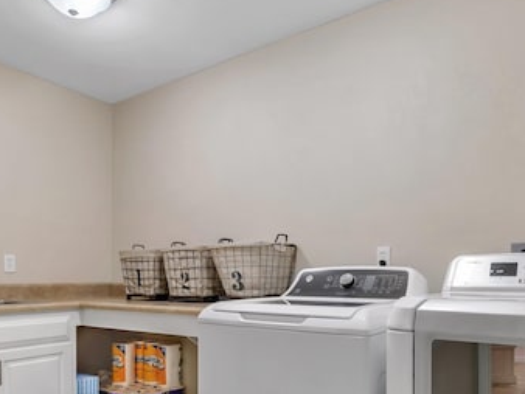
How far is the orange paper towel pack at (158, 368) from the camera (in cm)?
275.0
